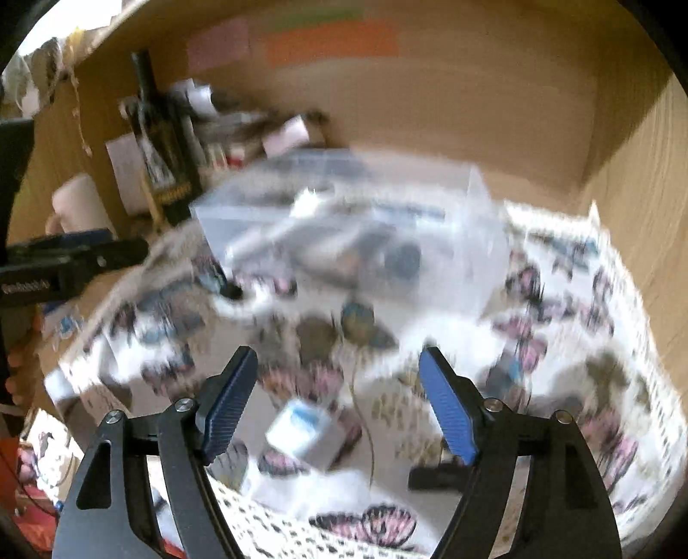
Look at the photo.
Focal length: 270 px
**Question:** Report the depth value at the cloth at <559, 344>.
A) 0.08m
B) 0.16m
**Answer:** B

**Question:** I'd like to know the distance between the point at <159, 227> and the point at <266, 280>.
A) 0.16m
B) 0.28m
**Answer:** B

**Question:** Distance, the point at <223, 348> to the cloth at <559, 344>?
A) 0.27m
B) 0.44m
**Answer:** A

